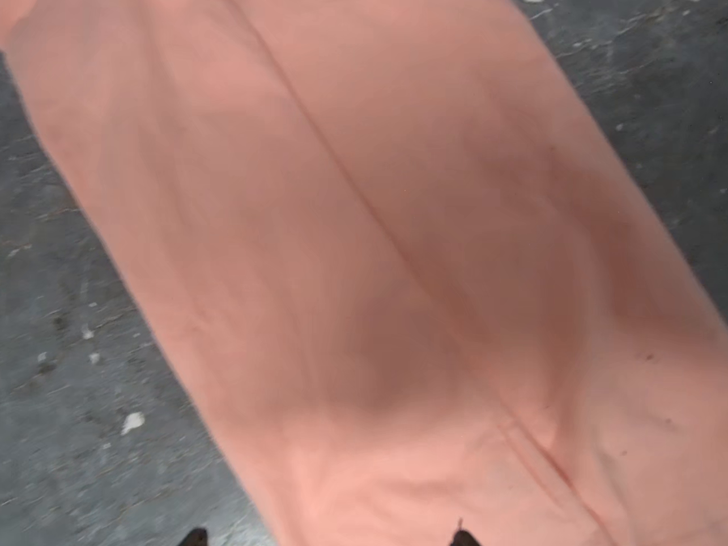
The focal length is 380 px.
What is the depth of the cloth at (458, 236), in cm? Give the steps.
Actual size ~ 23.4 cm
Endpoints: (196, 404), (606, 142)
Size in pixels = sqrt((606 - 196)**2 + (404 - 142)**2) = 487 px
Distance from the camera = focal length * actual size / size in pixels = 380 * 23.4 / 487 = 18.3 cm
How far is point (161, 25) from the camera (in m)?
0.202
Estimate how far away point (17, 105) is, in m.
0.211
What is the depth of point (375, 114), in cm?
19.0
